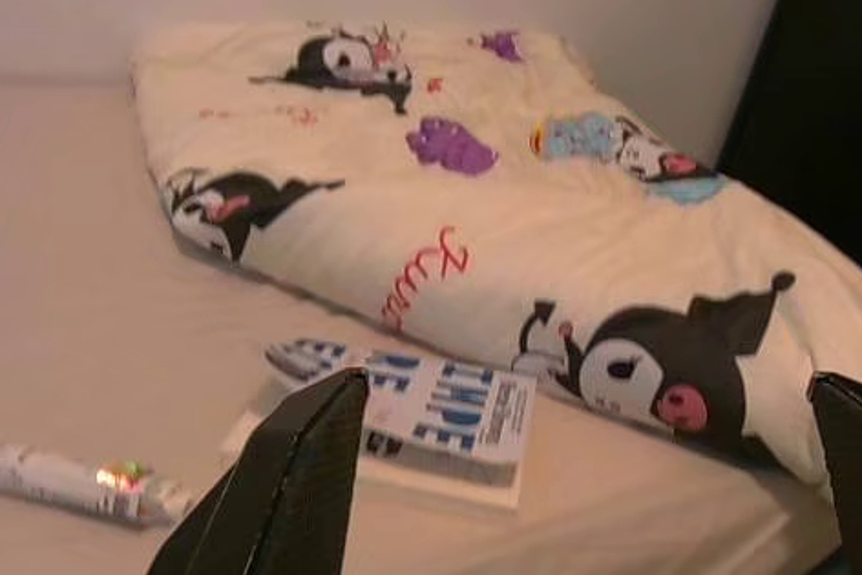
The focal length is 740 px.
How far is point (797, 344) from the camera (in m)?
0.55
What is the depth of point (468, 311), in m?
0.59
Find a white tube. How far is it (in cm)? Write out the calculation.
Pixel: (125, 493)
Edge pixels: (66, 506), (75, 462)
Apparent size = sqrt((75 - 66)**2 + (506 - 462)**2) = 45 px
Actual size ~ 2.6 cm
Distance from the camera = focal length * actual size / apparent size = 740 * 2.6 / 45 = 42.8 cm
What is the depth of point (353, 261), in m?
0.62
